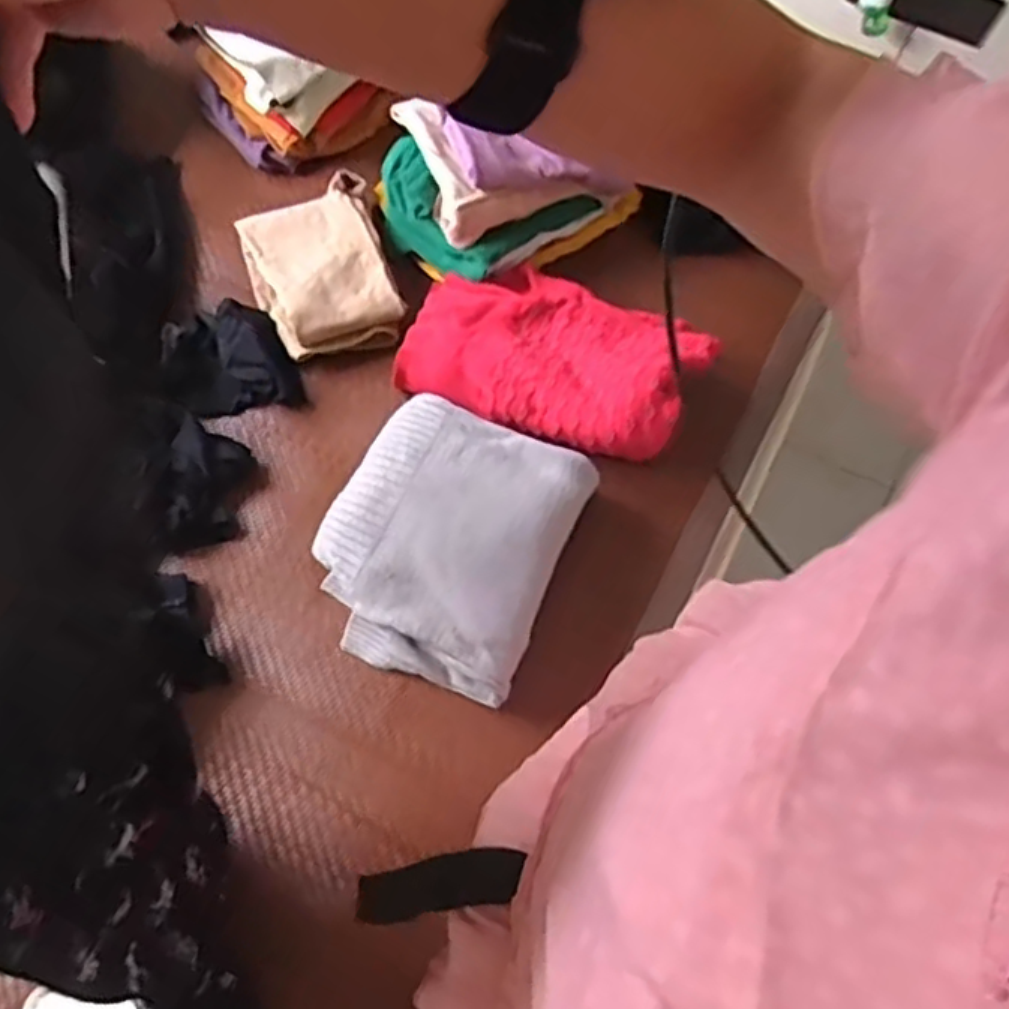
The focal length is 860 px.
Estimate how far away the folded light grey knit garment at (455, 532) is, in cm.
87.5
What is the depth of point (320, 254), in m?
0.980
